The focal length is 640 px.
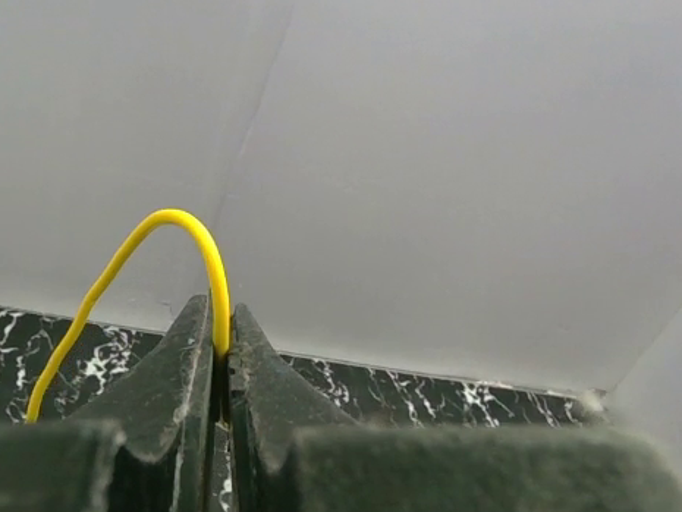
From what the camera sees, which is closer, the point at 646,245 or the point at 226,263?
the point at 226,263

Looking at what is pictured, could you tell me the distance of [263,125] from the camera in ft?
2.664

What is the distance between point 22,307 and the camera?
0.862 m

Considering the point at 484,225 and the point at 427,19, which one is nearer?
the point at 427,19

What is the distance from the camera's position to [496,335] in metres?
1.107

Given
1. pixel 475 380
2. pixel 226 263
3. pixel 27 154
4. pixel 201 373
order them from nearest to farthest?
1. pixel 201 373
2. pixel 27 154
3. pixel 226 263
4. pixel 475 380

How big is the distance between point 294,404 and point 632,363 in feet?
4.098

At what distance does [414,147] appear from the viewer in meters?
0.877

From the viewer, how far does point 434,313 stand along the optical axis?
1.054 m

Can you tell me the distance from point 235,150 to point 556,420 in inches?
27.71

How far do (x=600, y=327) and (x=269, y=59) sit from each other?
733mm

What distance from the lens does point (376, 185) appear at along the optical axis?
0.899 metres

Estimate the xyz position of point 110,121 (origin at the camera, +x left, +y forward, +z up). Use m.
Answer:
(0.290, 0.761, 0.171)

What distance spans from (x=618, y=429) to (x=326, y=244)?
24.60 inches

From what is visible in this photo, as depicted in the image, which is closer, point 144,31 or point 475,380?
point 144,31

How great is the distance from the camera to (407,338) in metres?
1.072

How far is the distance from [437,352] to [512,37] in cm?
51.9

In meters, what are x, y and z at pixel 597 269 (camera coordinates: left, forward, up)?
(-0.394, 1.072, -0.019)

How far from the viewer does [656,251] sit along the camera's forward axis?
1075 millimetres

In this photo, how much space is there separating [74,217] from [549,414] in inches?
32.69

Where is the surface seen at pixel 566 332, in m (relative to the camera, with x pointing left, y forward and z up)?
(-0.368, 1.137, -0.126)

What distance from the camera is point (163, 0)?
697 mm

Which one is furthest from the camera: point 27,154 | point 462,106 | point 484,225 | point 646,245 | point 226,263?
point 646,245
